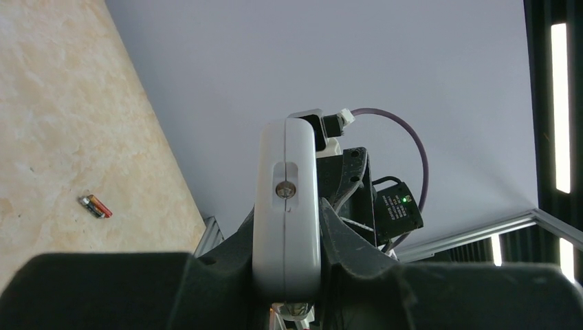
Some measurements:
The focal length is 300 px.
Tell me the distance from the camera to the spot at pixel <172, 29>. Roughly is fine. 28 inches
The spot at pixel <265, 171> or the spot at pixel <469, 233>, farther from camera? the spot at pixel <469, 233>
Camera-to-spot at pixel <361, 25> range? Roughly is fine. 28 inches
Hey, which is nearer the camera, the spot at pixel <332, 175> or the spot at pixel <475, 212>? the spot at pixel <332, 175>
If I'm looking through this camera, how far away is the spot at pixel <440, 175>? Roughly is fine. 33 inches
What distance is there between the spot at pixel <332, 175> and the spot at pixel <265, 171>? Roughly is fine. 8 inches
